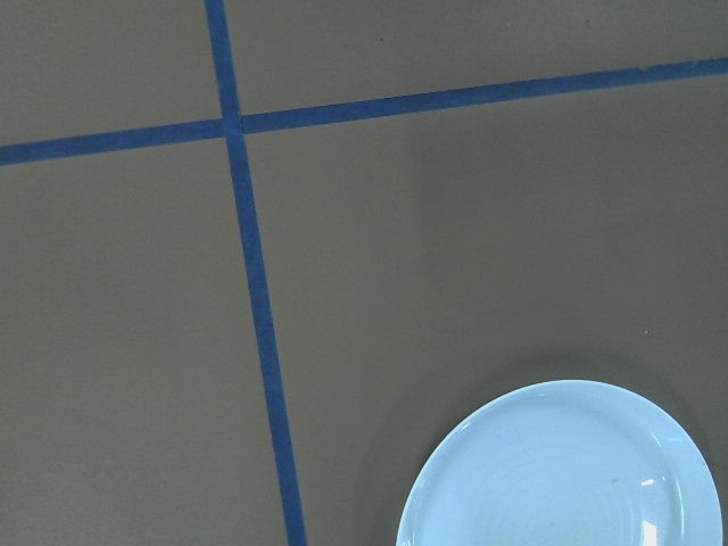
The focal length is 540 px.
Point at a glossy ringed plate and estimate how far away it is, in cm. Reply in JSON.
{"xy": [563, 466], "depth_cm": 30.5}
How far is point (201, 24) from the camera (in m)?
0.28
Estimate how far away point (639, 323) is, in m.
0.31
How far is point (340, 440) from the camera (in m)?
0.29
